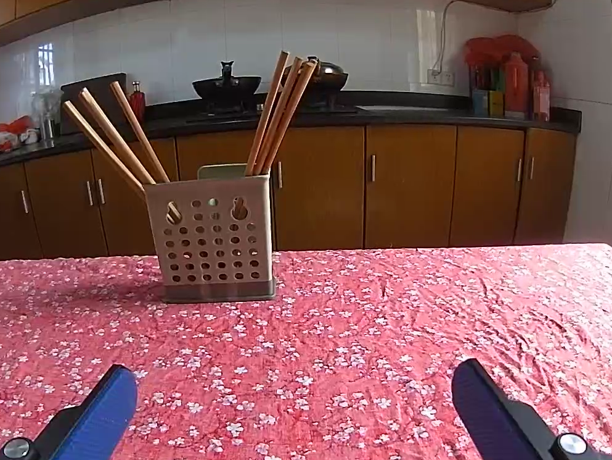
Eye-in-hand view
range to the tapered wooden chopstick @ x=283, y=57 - 29 centimeters.
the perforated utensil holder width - 13 centimeters.
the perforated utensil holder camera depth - 39 centimeters.
